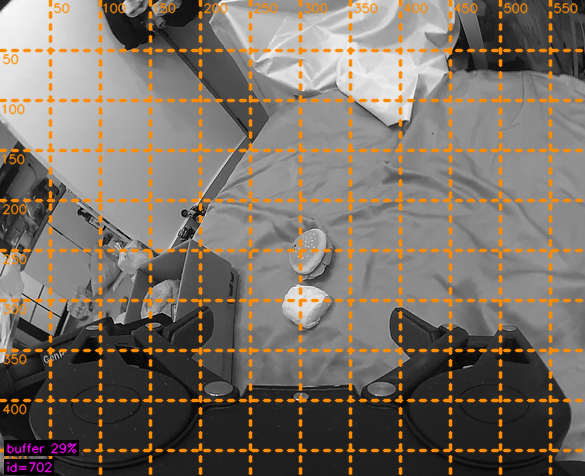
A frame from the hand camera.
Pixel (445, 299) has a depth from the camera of 21.4cm.
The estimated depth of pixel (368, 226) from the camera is 31.4cm.
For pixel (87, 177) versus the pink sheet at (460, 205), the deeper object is pixel (87, 177).
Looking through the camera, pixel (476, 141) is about 28.4cm away.
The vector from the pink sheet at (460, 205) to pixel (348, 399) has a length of 27.3cm.
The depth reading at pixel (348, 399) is 5.4cm.
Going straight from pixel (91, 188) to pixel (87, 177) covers 6.2cm.
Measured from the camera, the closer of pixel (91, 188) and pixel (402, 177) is pixel (402, 177).
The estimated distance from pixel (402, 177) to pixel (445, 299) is 16.8cm.
